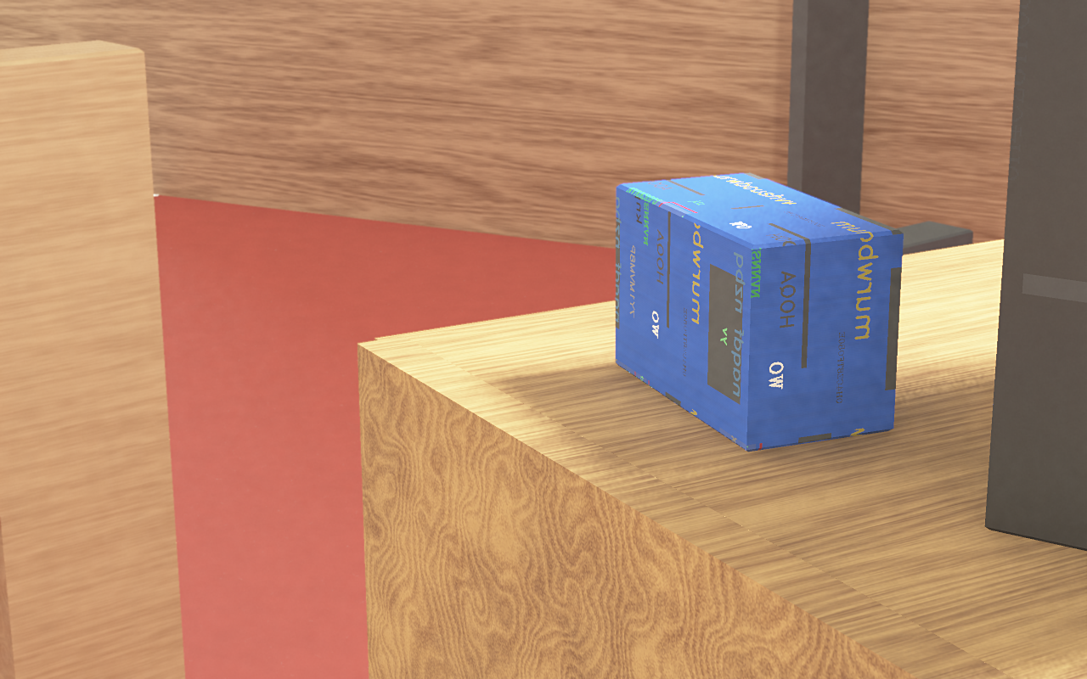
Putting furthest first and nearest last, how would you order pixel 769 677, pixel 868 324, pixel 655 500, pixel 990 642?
1. pixel 868 324
2. pixel 655 500
3. pixel 769 677
4. pixel 990 642

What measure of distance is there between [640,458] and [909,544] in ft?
0.22

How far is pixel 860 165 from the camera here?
14.392 feet

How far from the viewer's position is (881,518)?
364 millimetres

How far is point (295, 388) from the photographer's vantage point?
11.995 ft

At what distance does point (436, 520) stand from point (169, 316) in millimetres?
3804

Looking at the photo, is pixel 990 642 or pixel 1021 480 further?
pixel 1021 480

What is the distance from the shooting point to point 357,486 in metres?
3.13

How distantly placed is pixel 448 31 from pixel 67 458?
3112 mm

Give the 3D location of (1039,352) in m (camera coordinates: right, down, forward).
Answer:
(0.092, 0.002, 0.342)

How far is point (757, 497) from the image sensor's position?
0.38m

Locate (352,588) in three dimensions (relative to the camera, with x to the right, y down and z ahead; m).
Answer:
(-0.281, 0.367, 2.733)

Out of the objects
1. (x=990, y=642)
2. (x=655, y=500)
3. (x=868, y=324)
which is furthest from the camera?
(x=868, y=324)

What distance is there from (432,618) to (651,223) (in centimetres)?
11.4

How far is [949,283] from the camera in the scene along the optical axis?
21.11 inches

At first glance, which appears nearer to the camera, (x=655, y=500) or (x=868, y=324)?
(x=655, y=500)

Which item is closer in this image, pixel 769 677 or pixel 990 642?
pixel 990 642

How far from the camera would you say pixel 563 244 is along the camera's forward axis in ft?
15.76

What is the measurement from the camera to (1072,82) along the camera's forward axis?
1.072ft

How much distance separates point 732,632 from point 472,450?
0.10 m

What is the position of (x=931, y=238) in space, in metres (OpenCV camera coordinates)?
(0.702, -0.184, 3.358)

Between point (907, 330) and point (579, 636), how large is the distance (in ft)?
0.48

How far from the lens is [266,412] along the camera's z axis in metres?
3.51
